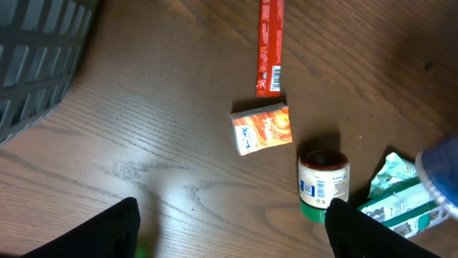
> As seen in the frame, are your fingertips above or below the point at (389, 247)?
above
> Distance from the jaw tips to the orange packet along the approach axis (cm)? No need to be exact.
20
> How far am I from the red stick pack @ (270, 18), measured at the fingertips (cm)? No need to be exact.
26
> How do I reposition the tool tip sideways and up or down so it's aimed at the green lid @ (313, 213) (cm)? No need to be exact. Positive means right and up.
[12, -17]
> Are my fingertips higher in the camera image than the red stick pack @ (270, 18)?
no
